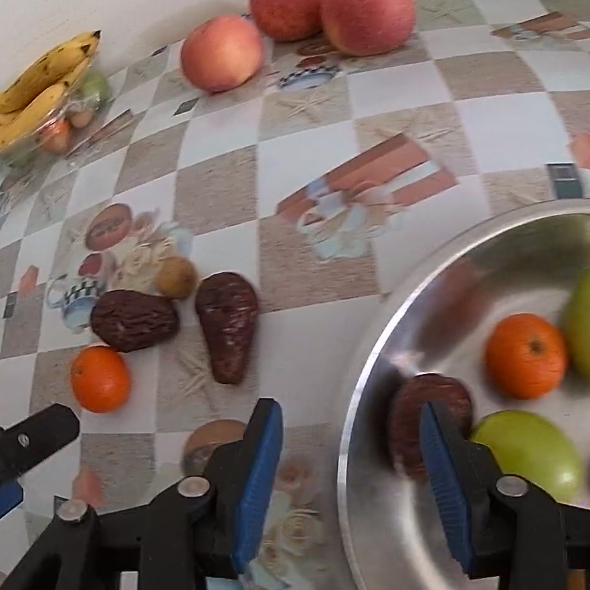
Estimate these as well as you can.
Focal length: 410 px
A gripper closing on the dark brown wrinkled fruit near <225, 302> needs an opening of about 0.03 m.
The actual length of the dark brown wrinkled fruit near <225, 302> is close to 0.05 m.
